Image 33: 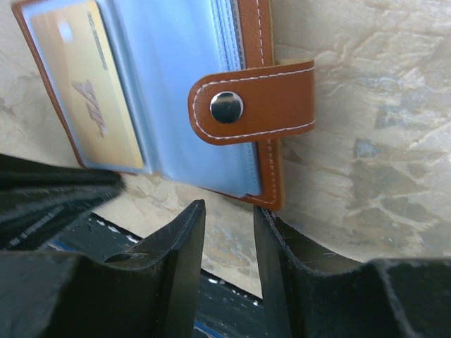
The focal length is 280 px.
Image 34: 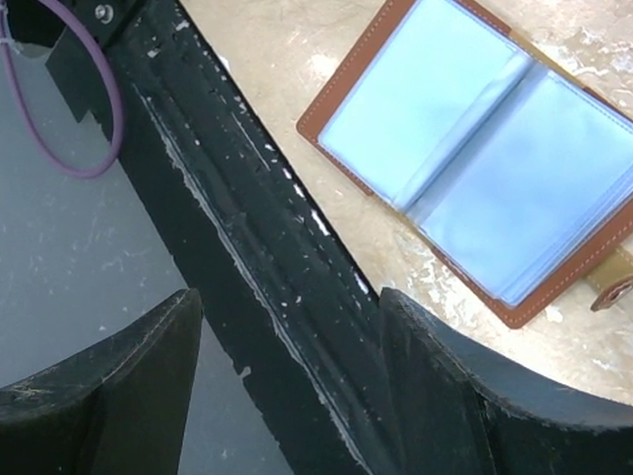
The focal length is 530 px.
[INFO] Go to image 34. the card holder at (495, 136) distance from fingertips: 151 mm
